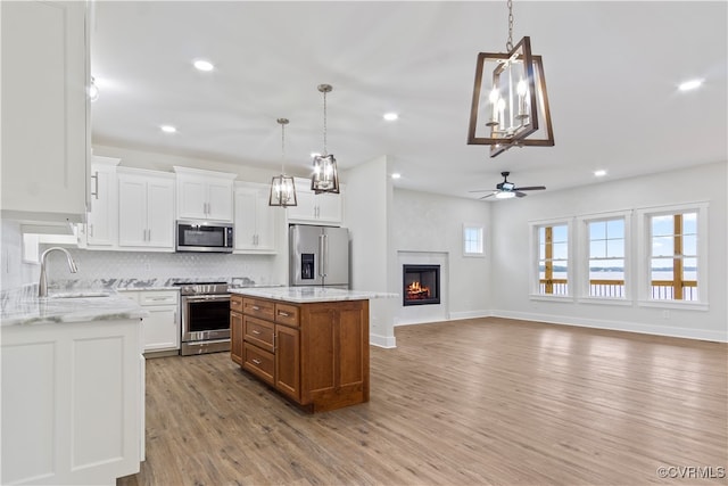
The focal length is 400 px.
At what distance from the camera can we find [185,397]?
3.53 meters

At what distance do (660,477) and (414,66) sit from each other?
3139 millimetres

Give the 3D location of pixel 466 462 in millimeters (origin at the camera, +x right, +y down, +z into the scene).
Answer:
(605, 1290, 2375)

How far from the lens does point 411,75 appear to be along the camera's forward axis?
3.42 metres

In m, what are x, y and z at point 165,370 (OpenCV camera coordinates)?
(-2.20, 1.41, 4.48)

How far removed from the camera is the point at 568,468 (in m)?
2.31

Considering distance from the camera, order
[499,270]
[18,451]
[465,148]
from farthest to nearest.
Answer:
[499,270] > [465,148] > [18,451]

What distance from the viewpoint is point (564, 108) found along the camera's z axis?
415cm

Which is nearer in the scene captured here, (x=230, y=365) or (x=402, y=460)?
(x=402, y=460)

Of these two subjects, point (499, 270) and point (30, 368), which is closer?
point (30, 368)

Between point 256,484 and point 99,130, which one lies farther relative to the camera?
point 99,130

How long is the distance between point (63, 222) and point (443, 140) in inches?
165

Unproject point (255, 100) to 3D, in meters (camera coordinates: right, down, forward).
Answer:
(-1.06, -1.39, 3.96)

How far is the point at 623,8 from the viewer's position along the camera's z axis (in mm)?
2514

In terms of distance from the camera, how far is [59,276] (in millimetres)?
4992

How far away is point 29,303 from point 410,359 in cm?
385

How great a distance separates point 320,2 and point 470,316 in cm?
790

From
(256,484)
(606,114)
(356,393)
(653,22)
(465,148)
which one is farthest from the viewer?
(465,148)

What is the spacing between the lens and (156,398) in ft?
11.5

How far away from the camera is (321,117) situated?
14.4ft

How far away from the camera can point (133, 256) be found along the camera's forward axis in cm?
547

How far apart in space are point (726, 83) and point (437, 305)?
6.09 meters

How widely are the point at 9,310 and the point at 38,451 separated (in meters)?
0.67
